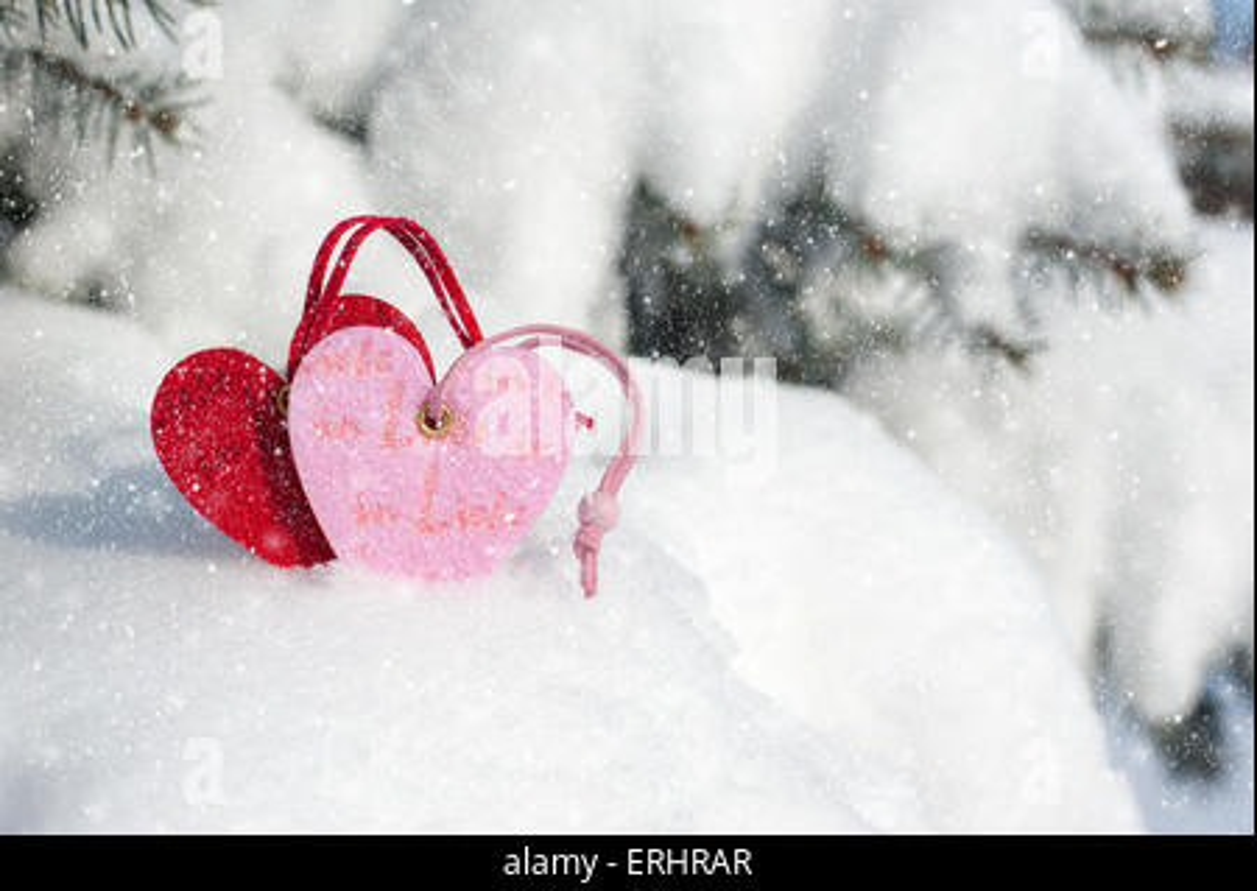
the red heart ornament near <250, 439> breadth (cm) ... 6.5
the fabric heart near <425, 456> est. width (cm) ... 6.8
the red heart ornament near <250, 439> z distance from camera (cm) ... 40.0
